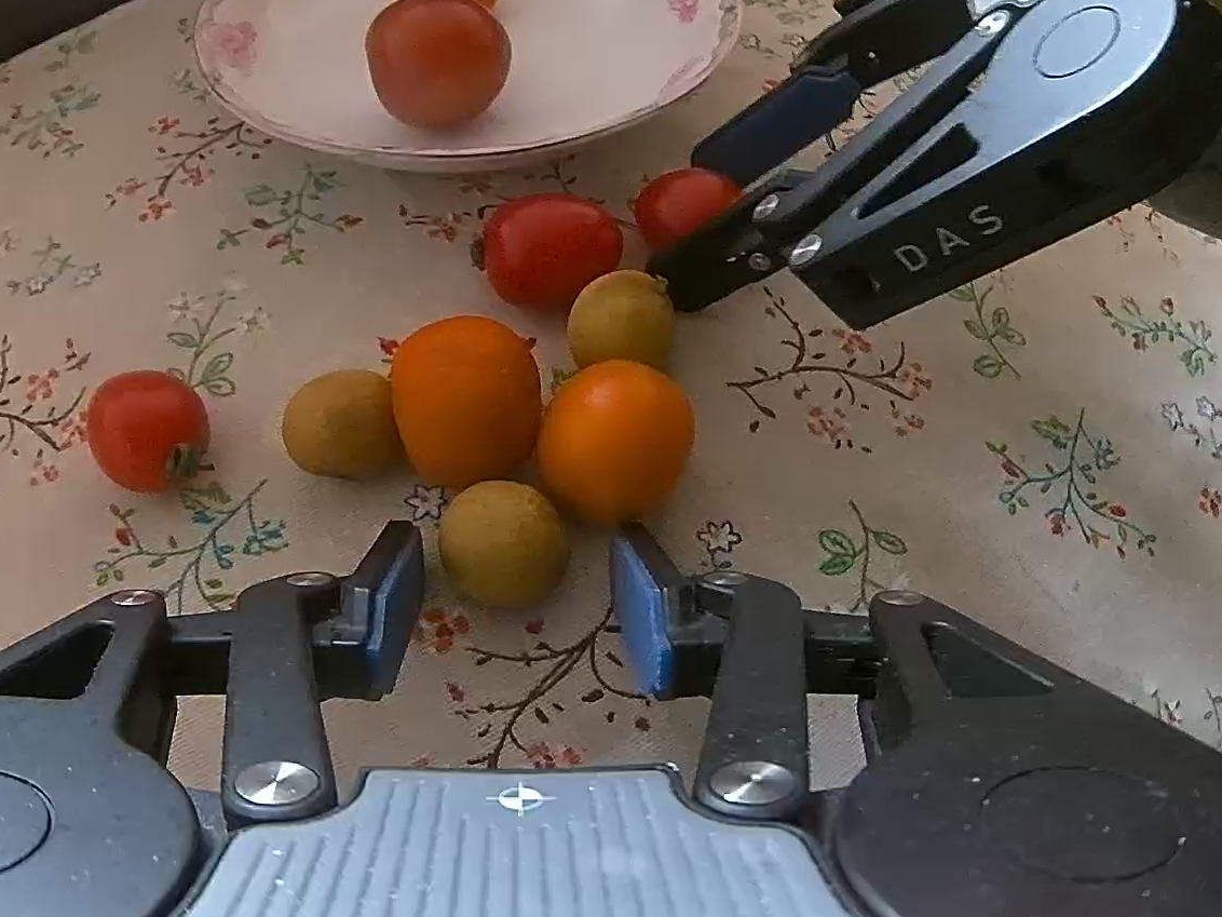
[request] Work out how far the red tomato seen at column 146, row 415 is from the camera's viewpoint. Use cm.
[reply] Roughly 17 centimeters
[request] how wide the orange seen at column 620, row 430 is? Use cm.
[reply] Roughly 3 centimeters
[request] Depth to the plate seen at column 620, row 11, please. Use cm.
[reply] Roughly 28 centimeters
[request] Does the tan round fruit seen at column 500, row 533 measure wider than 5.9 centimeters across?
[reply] No
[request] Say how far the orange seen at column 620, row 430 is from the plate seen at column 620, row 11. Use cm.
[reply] Roughly 19 centimeters
